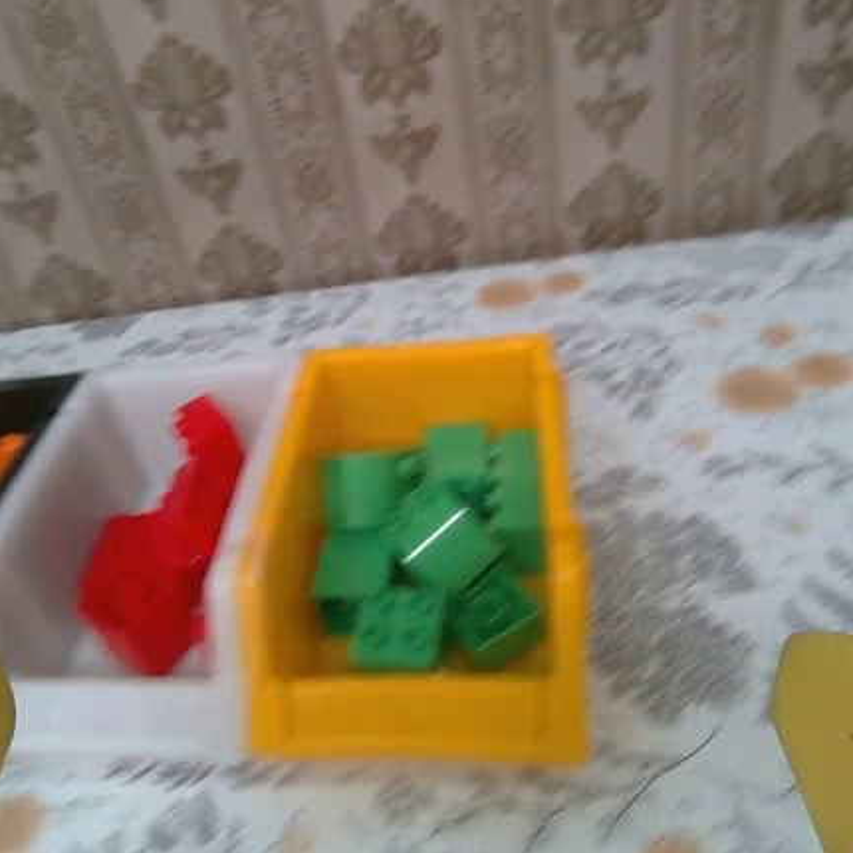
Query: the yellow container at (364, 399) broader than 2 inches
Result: Yes.
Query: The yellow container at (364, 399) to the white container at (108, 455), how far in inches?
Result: 5.4
